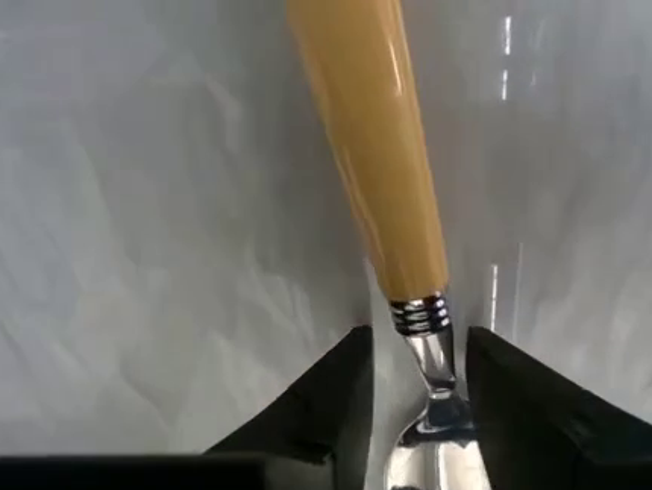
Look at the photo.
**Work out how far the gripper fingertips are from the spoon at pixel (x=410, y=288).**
The straight-line distance between the gripper tips and the spoon at pixel (x=410, y=288) is 2.1 centimeters.

